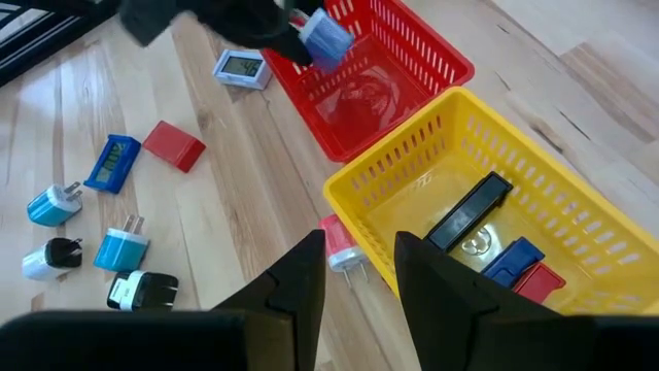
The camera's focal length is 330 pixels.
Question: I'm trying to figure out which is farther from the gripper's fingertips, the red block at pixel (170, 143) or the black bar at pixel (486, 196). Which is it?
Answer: red block

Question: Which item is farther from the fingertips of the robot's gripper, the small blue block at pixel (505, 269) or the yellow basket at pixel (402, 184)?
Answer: yellow basket

